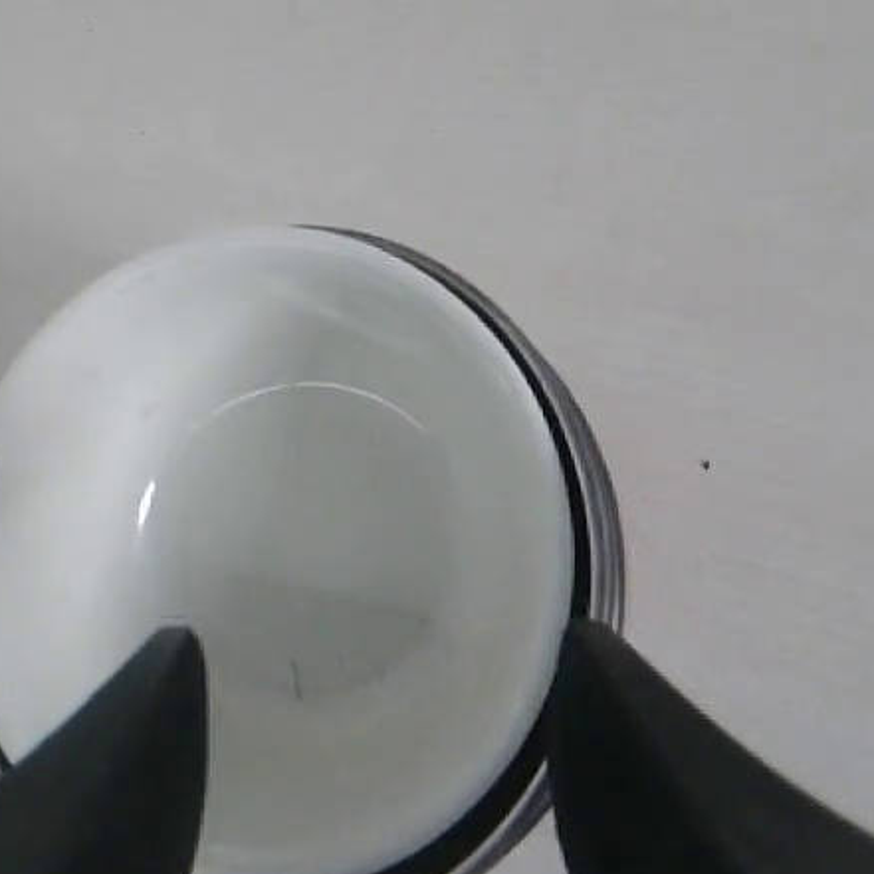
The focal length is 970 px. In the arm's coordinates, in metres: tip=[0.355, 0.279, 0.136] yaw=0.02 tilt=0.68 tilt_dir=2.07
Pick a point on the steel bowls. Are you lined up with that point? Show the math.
Steel bowls: at (607, 536)
Going straight down, the gripper lands at: (492, 689)
Gap right in the picture ≈ 0.014 m
Gap up in the picture ≈ 0.037 m
Picture right, in the arm's axes = (cos(yaw), sin(yaw)) = (cos(0.02), sin(0.02)) = (1.000, 0.020)
Picture up, in the arm's axes = (-sin(yaw), cos(yaw)) = (-0.020, 1.000)
Move = gap right * picture right + gap up * picture up = 0.014 * (1.000, 0.020) + 0.037 * (-0.020, 1.000) = (0.013, 0.037) m
Goal = tip + move = (0.355, 0.279) + (0.013, 0.037) = (0.368, 0.316) m
Distance to move = sqrt(0.013^2 + 0.037^2) = 0.039 m
Lined up (within 0.02 m)? 0.039 >= 0.02, so no
